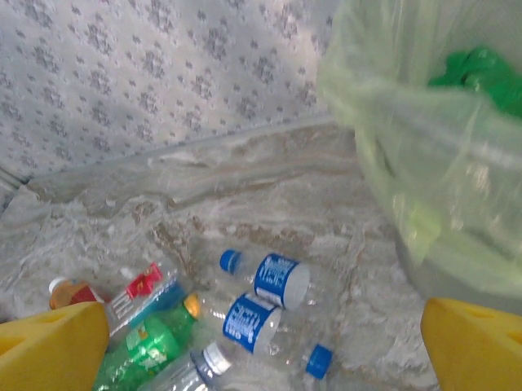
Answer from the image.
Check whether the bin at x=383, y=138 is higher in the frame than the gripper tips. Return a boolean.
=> True
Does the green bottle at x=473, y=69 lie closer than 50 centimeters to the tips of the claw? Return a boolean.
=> True
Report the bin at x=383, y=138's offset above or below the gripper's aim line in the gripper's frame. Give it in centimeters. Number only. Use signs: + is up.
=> 3.3
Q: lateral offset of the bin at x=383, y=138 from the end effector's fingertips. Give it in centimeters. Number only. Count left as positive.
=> -5.6
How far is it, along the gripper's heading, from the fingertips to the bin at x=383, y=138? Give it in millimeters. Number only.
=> 76
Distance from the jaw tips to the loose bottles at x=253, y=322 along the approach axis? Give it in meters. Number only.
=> 0.175
